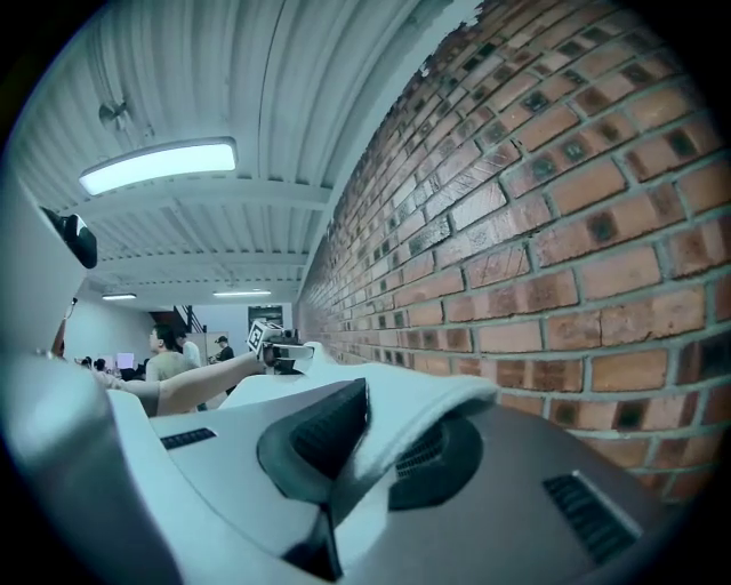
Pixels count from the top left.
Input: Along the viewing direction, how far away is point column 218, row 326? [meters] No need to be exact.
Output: around 3.93 m
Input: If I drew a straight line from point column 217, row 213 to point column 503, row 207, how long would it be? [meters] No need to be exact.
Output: around 2.31 m
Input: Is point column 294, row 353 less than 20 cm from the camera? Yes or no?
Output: no
